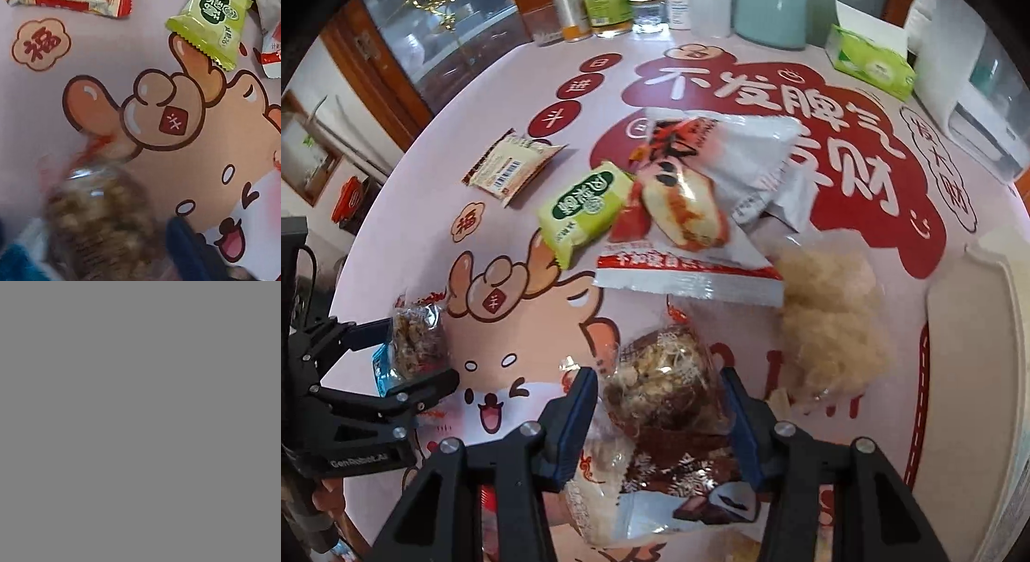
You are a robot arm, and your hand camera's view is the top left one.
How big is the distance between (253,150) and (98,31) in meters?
0.116

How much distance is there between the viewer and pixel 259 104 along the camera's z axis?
0.526 feet

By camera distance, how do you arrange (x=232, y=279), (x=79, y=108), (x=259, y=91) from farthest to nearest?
1. (x=259, y=91)
2. (x=79, y=108)
3. (x=232, y=279)

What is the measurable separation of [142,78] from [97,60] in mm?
27

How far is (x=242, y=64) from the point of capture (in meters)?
0.167

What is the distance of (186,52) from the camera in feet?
0.519

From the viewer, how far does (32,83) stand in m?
0.131

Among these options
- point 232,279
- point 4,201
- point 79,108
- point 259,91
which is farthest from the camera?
point 259,91

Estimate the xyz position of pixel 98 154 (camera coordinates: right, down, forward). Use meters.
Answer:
(-0.020, 0.007, 0.128)

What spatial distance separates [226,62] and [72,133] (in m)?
0.103

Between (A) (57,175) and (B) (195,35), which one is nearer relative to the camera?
(A) (57,175)

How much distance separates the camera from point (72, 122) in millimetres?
129

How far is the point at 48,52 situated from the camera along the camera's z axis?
0.138 meters

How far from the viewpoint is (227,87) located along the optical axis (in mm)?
158

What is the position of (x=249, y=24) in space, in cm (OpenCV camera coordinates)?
(9.1, -9.0, 18.3)

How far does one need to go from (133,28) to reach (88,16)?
0.030 m

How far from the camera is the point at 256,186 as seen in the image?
143 millimetres

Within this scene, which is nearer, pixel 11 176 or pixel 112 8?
pixel 11 176

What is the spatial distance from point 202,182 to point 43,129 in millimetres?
87

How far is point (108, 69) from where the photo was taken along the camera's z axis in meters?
0.142

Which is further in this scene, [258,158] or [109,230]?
[258,158]

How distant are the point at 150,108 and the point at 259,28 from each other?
0.126m

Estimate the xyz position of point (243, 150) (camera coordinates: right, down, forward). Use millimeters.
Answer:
(61, 5, 147)
